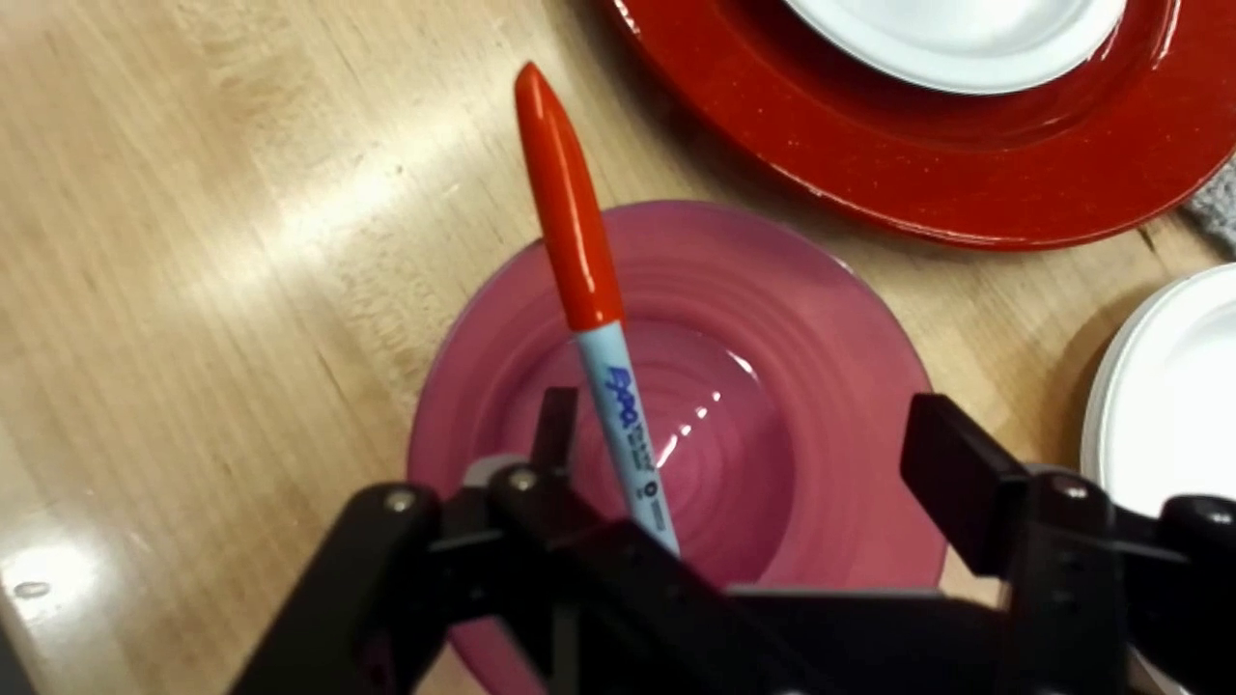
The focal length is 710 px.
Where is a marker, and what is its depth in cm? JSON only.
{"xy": [568, 210], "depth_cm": 13.6}
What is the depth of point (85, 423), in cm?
16.8
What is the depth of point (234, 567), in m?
0.17
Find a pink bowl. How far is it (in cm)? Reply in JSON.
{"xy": [778, 370], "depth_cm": 18.4}
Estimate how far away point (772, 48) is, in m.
0.21
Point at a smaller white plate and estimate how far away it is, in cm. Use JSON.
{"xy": [968, 46], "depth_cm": 22.7}
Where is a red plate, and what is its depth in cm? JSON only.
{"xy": [1040, 167], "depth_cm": 21.4}
